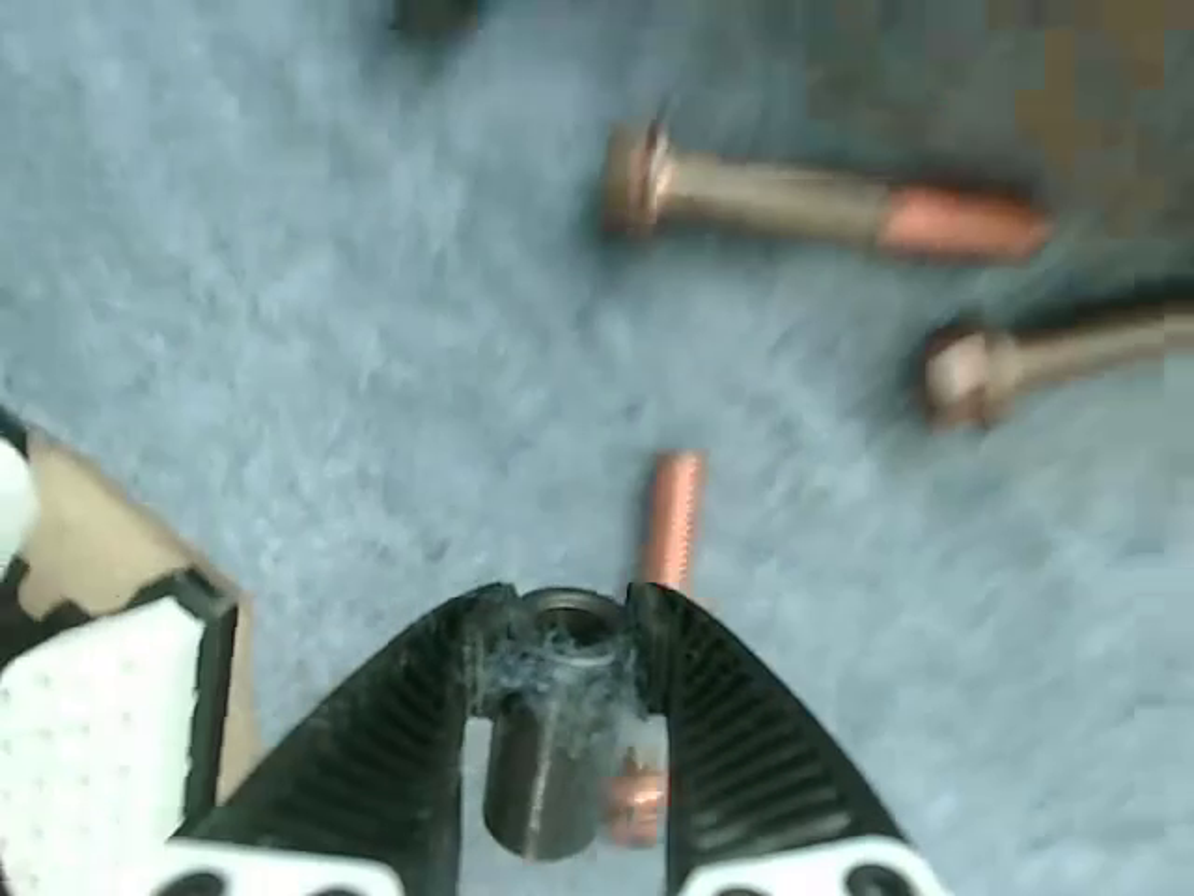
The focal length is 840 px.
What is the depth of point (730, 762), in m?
0.09
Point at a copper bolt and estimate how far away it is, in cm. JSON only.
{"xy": [657, 182], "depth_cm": 13.5}
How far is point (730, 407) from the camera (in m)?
0.15
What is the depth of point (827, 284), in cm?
14.9
